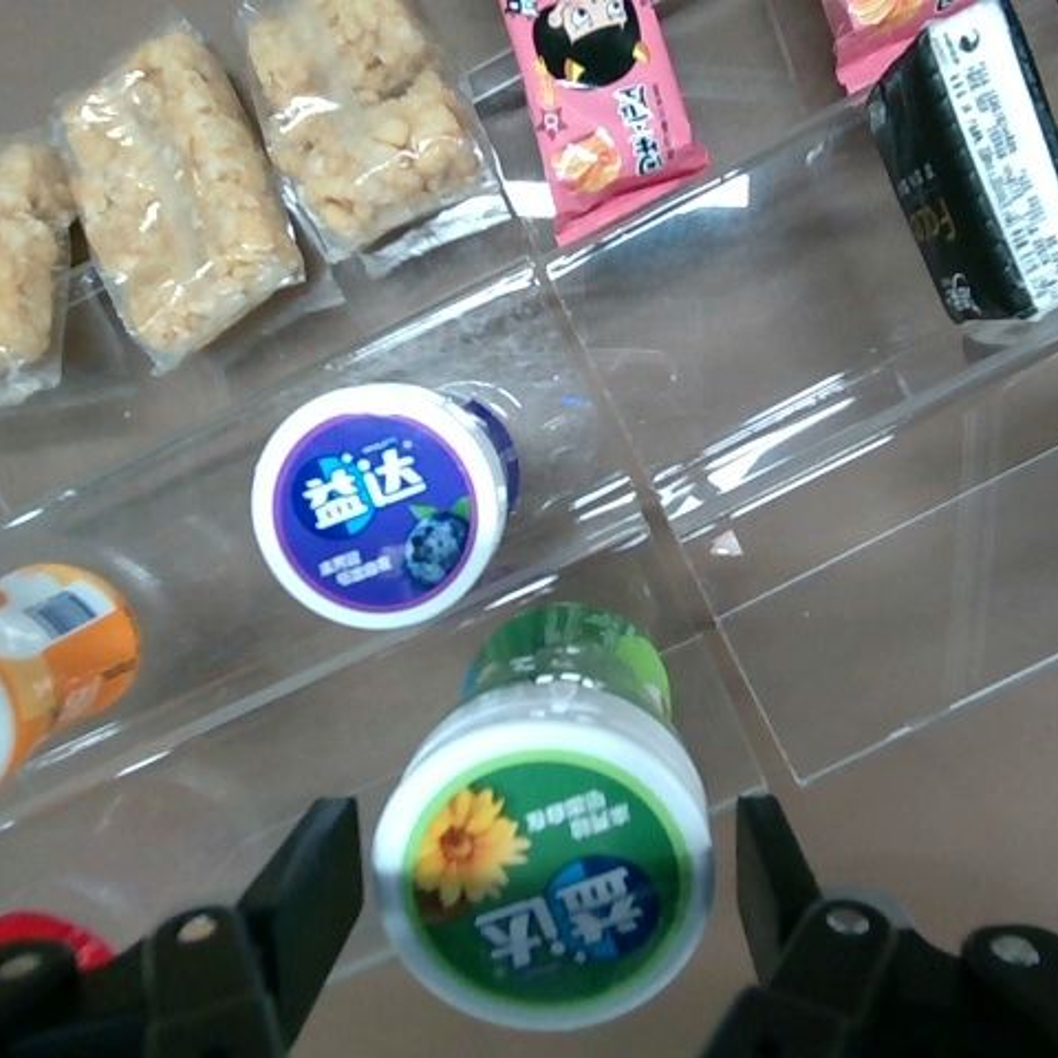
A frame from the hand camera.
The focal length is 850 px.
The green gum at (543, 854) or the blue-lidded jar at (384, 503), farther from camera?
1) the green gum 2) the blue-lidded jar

2

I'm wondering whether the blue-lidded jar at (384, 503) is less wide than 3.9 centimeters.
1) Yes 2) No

2

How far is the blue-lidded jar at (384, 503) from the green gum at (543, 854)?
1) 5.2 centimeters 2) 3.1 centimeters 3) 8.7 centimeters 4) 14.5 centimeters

3

